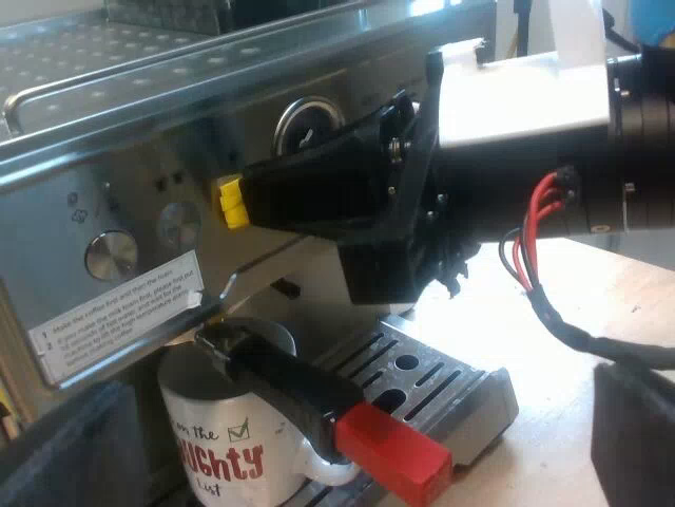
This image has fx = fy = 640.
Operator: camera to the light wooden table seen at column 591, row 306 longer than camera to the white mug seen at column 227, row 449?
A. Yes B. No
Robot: A
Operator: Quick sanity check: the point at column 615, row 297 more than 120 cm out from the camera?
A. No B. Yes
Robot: A
